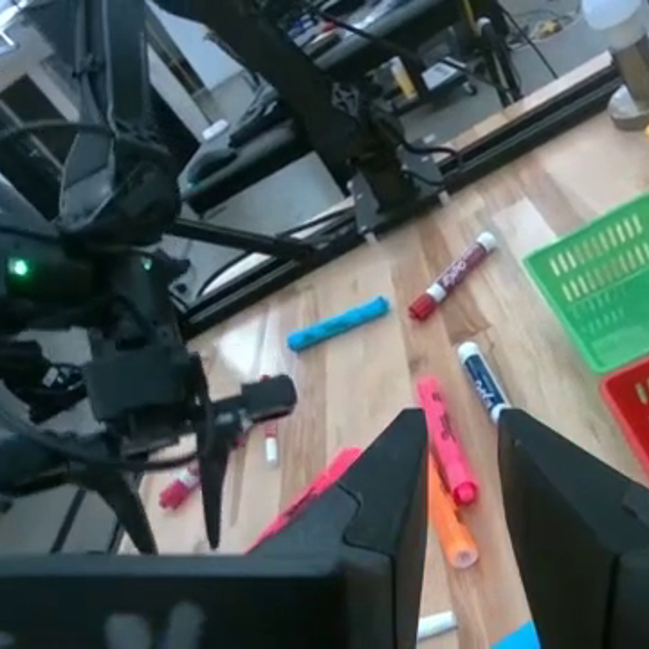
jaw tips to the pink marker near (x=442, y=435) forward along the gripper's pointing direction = 27.5 centimetres
